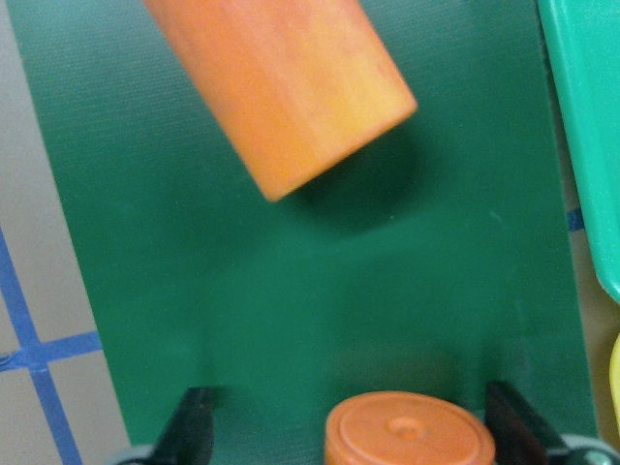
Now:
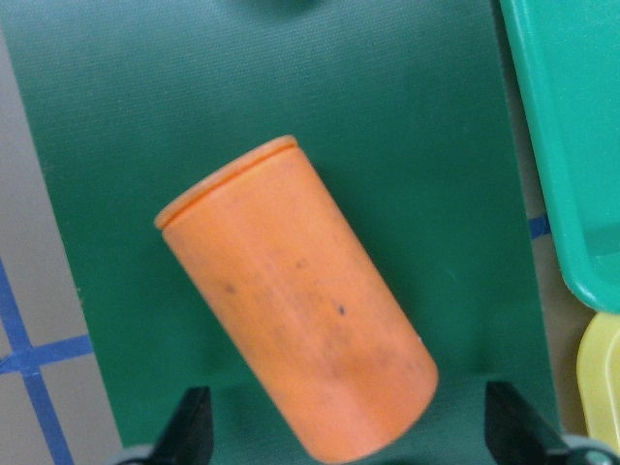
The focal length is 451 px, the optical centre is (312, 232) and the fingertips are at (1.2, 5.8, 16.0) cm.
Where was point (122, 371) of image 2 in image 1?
[130, 369]
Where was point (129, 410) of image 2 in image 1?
[136, 409]
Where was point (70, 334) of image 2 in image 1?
[78, 331]
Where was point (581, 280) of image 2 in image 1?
[617, 278]
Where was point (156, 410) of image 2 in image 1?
[160, 409]
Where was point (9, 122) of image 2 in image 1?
[17, 110]
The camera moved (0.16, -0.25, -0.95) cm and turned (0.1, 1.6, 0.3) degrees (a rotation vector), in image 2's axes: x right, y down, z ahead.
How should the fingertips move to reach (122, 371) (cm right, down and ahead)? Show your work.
In image 1: (130, 369)
Lens distortion: small
With the camera's turn undone = (130, 369) rotated by (-0.1, -1.6, -0.3) degrees = (116, 372)
Disparity in x = 116 - 122 = -6 px, too small to triangulate
Depth by eye ≈ 15.1 cm
Right of the camera = (x - centre x) · depth / focal length = (122 - 312) · 15.1 / 451 = -6.4 cm
Down from the camera = (y - centre y) · depth / focal length = (371 - 232) · 15.1 / 451 = 4.7 cm
From the fingertips = (right, down, depth) - fingertips = (-6.4, 4.7, 15.1) - (1.2, 5.8, 16.0) = (-7.6, -1.1, -0.9) cm
Is that point where the fingertips would close? no
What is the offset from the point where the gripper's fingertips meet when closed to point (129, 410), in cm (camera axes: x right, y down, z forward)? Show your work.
In image 1: (136, 409)
Lens distortion: small
With the camera's turn undone = (136, 409) rotated by (-0.1, -1.6, -0.3) degrees = (122, 413)
Disparity in x = 122 - 129 = -7 px, too small to triangulate
Depth by eye ≈ 15.2 cm
Right of the camera = (x - centre x) · depth / focal length = (129 - 312) · 15.2 / 451 = -6.2 cm
Down from the camera = (y - centre y) · depth / focal length = (410 - 232) · 15.2 / 451 = 6.0 cm
From the fingertips = (right, down, depth) - fingertips = (-6.2, 6.0, 15.2) - (1.2, 5.8, 16.0) = (-7.4, 0.2, -0.8) cm
Is that point where the fingertips would close? no
